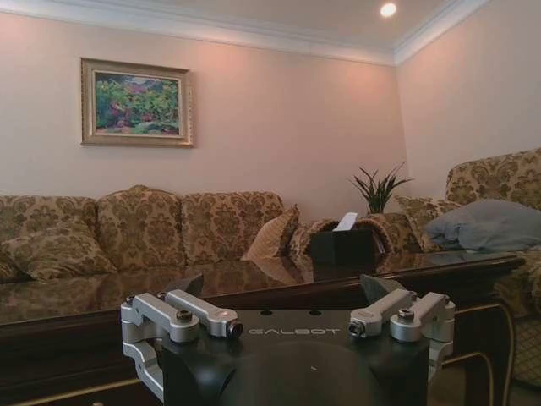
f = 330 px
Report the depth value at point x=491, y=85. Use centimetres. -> 255.0
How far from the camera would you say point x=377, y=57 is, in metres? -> 3.401
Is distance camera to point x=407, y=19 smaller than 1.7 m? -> No
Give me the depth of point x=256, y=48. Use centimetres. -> 293.3
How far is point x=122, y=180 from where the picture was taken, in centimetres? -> 240.7
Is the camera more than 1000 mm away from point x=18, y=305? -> No
